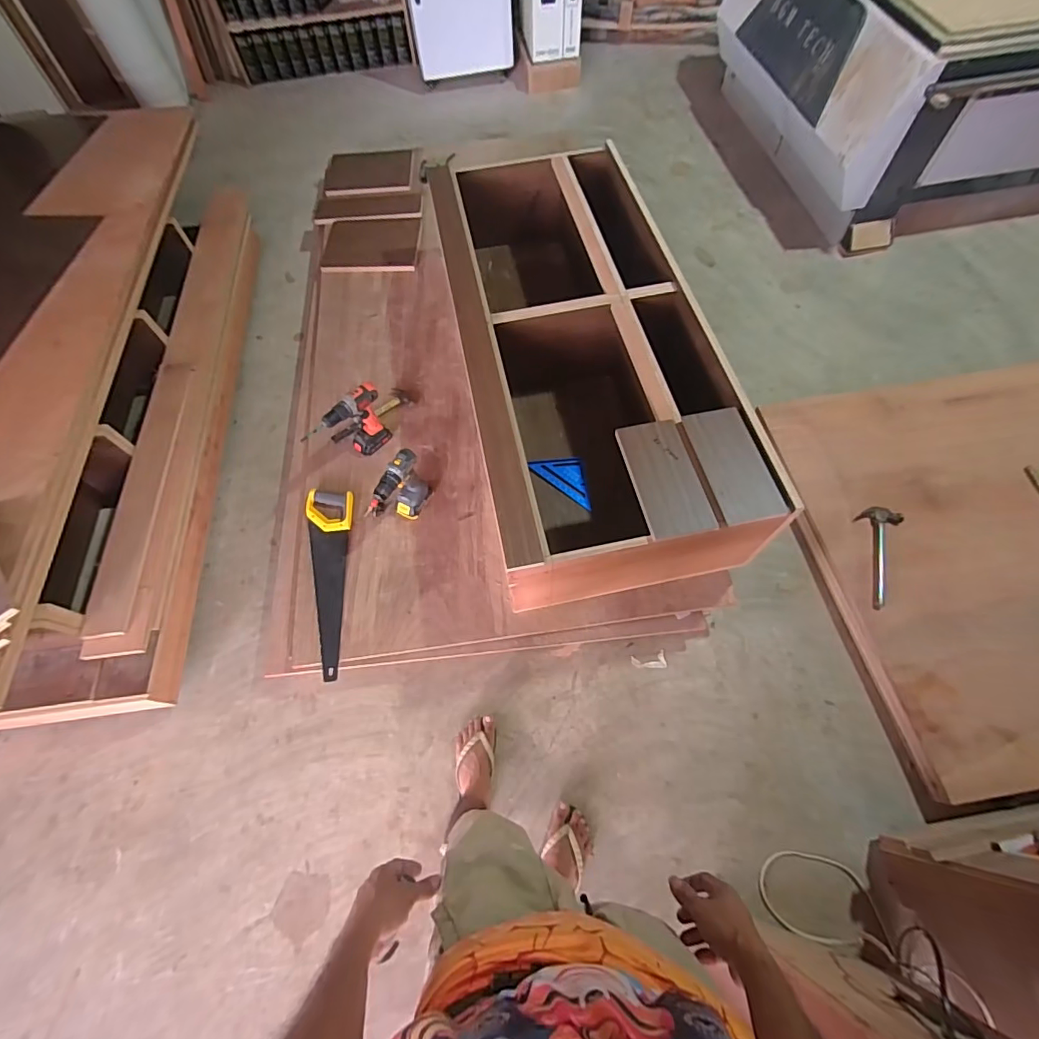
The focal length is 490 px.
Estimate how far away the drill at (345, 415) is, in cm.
153.7
